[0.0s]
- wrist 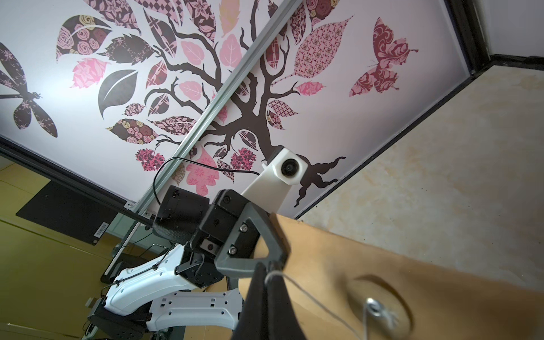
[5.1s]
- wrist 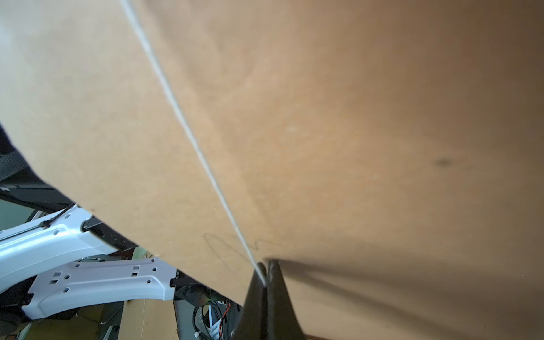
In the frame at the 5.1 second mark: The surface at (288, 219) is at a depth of 0.070 metres.
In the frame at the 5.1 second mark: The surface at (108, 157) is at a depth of 0.066 metres.
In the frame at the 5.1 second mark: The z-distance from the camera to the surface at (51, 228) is 0.209 metres.
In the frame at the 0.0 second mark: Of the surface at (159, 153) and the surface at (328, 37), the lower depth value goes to the surface at (328, 37).
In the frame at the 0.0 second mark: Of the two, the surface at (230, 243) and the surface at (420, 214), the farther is the surface at (420, 214).
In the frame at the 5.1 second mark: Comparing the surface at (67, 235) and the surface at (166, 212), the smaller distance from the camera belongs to the surface at (166, 212).
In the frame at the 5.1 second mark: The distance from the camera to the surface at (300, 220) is 0.069 metres.
